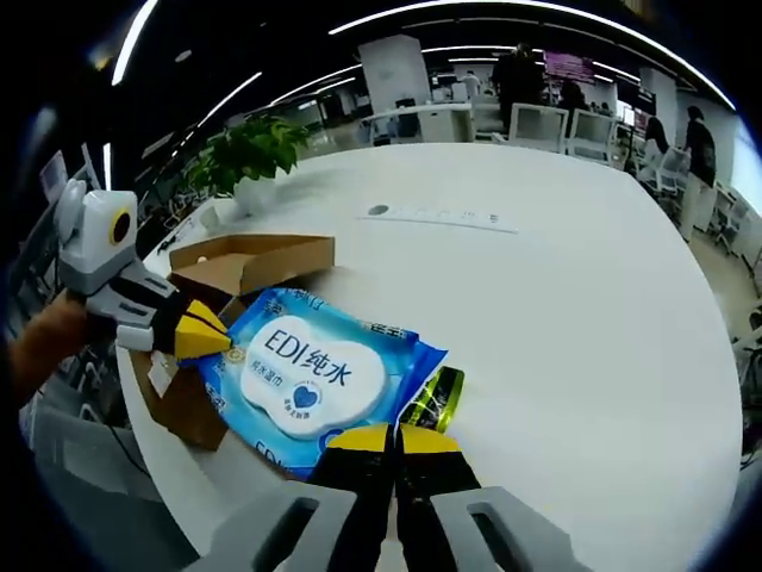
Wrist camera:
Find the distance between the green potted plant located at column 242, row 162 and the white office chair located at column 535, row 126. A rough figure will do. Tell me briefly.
Around 1.82 meters.
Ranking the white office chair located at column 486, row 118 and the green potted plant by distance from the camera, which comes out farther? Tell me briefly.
That's the white office chair.
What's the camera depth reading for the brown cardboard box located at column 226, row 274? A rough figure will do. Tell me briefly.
0.29 meters.
